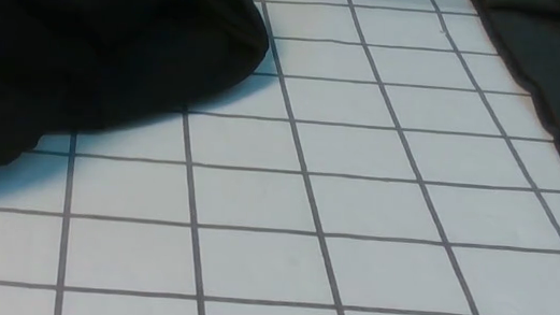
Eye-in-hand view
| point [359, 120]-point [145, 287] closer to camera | Point [145, 287] |
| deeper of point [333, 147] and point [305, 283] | Point [333, 147] |
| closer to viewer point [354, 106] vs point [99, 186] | Point [99, 186] |
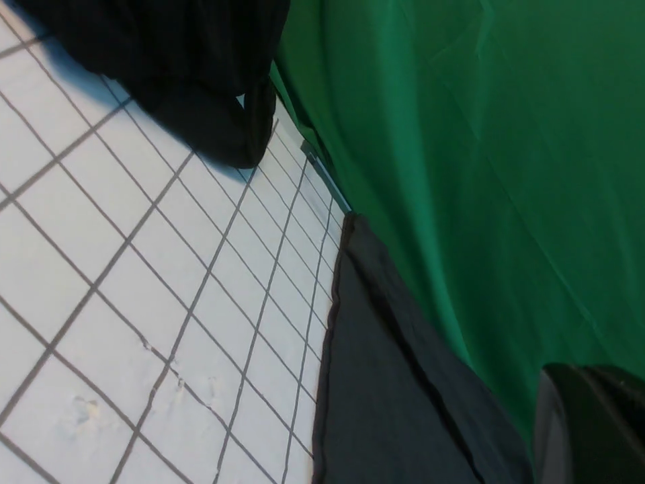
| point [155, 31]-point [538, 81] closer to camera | Point [155, 31] |
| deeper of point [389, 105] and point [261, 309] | Point [389, 105] |
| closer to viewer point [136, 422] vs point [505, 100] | Point [136, 422] |
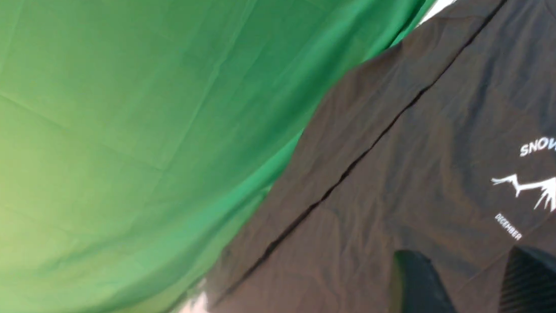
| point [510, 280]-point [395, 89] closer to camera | Point [510, 280] |
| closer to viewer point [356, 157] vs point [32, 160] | Point [356, 157] |
